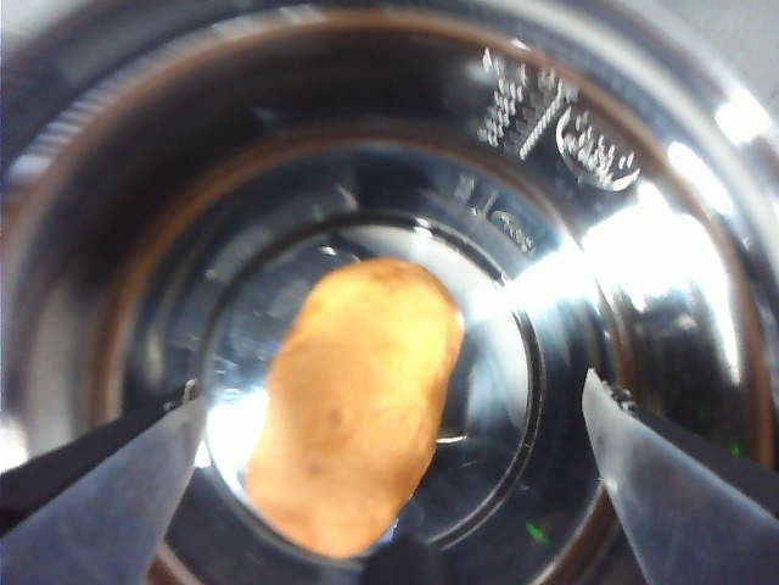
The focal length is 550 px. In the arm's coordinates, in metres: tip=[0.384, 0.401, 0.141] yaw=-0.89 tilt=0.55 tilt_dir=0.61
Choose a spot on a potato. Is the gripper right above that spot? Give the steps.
Potato: at (358, 402)
Where the gripper would land: (394, 396)
Gap right in the picture ≈ -0.010 m
Gap up in the picture ≈ -0.001 m
Picture right, in the arm's axes = (cos(yaw), sin(yaw)) = (cos(-0.89), sin(-0.89)) = (0.629, -0.777)
Picture up, in the arm's axes = (-sin(yaw), cos(yaw)) = (0.777, 0.629)
Move = gap right × picture right + gap up × picture up = -0.010 × (0.629, -0.777) + (-0.001) × (0.777, 0.629) = (-0.007, 0.007) m
Target = tip + move = (0.384, 0.401) + (-0.007, 0.007) = (0.377, 0.408) m
Distance to move = √((-0.007)² + 0.007²) = 0.010 m
Lined up (within 0.02 m)? 0.010 < 0.02, so yes
